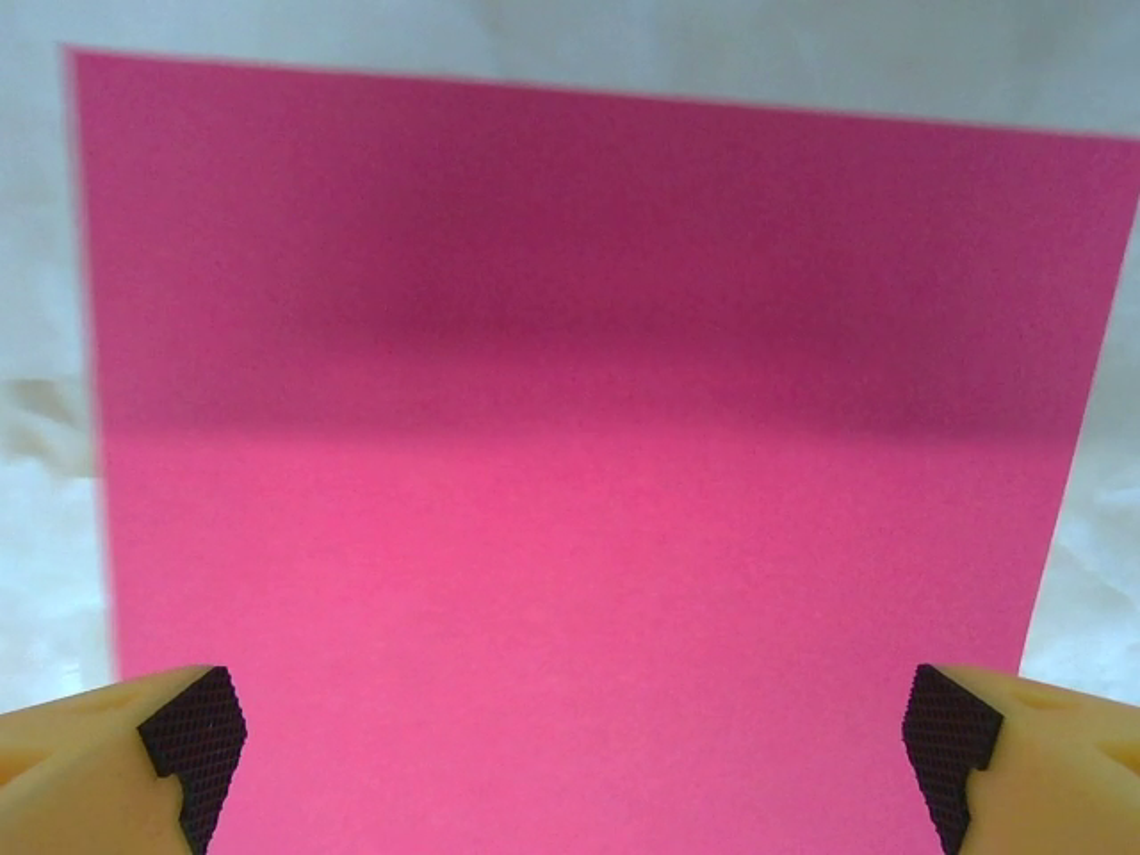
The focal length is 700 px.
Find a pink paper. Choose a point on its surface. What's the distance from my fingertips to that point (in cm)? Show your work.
Where the fingertips would meet: at (575, 699), depth ≈ 9.3 cm
Pink paper: at (572, 446), depth ≈ 13.6 cm
Ahead = object depth - fingertip depth = 13.6 - 9.3 = 4.3 cm
Right of the fingertips ≈ 0.0 cm
Down from the fingertips ≈ -3.3 cm
Distance = √(ahead² + right² + down²) = √(4.3² + 0.0² + (-3.3)²) = 5.4 cm
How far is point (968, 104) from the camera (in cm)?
12.0
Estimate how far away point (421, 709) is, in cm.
15.0
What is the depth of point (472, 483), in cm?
13.8
